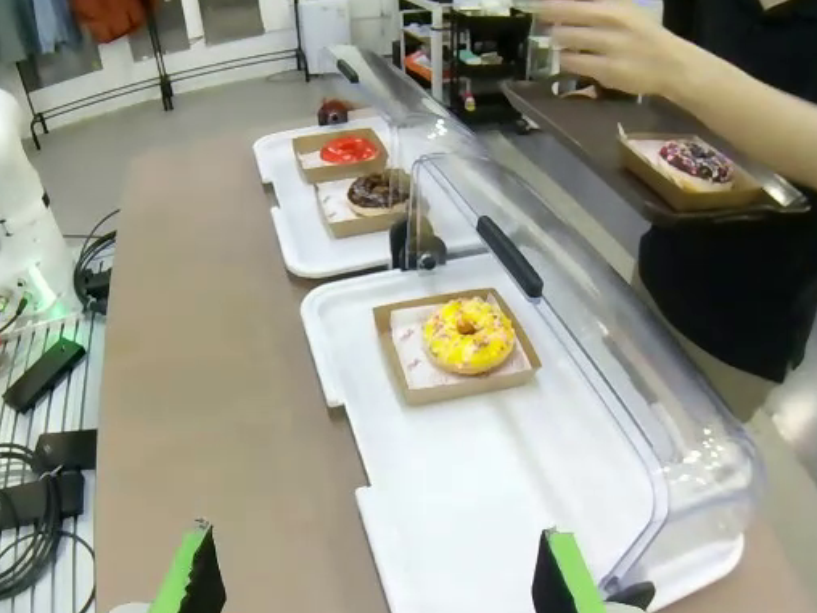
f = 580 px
> Give me the direct distance from the brown cardboard box at <480, 383> to the yellow donut at <468, 335>. [millimetres] Leave out the unit.
53
> Measure the cardboard tray at <747, 190> to the brown tray at <582, 124>, straight line. [millimetres] Leave out the unit.
232
> Jaw opening for the yellow donut at <468, 335>, in millimetres? Leave out the unit.
92
